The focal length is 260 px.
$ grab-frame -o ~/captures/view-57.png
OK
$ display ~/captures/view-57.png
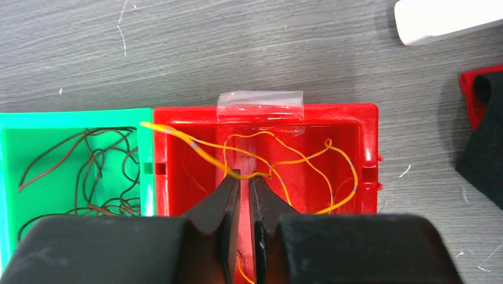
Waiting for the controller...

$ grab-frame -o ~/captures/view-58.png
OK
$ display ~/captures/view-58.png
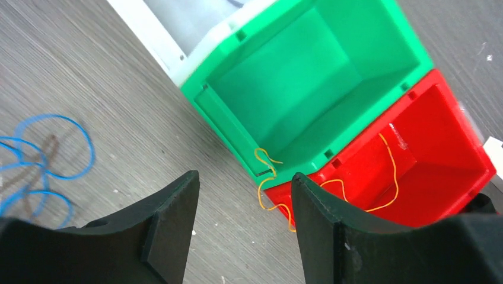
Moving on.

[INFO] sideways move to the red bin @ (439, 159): 21.1 cm right
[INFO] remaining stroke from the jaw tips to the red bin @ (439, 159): 8.2 cm
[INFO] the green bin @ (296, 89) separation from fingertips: 15.9 cm
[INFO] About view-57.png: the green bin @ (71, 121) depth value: 15.6 cm
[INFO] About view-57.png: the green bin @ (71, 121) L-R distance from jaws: 10.6 cm left
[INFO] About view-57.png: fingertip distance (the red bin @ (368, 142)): 6.9 cm
